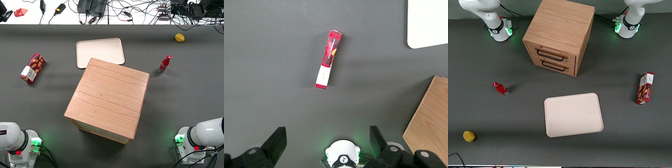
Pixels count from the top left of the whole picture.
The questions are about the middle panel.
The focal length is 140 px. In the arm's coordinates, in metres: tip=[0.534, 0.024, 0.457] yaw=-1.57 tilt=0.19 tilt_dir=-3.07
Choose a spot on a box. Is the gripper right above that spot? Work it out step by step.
Box: pixel (328, 60)
Going straight down, the gripper lands at: (331, 58)
Gap right in the image ~ -0.012 m
Gap up in the image ~ -0.009 m
Image right, in the arm's axes = (cos(yaw), sin(yaw)) = (cos(-1.57), sin(-1.57)) = (0.001, -1.000)
Image up, in the arm's axes = (-sin(yaw), cos(yaw)) = (1.000, 0.001)
Move = gap right * image right + gap up * image up = -0.012 * (0.001, -1.000) + (-0.009) * (1.000, 0.001) = (-0.009, 0.012) m
Target = tip + move = (0.534, 0.024) + (-0.009, 0.012) = (0.525, 0.036) m
Length of the move = sqrt((-0.009)**2 + 0.012**2) = 0.015 m
Lined up (within 0.02 m)? 0.015 < 0.02, so yes
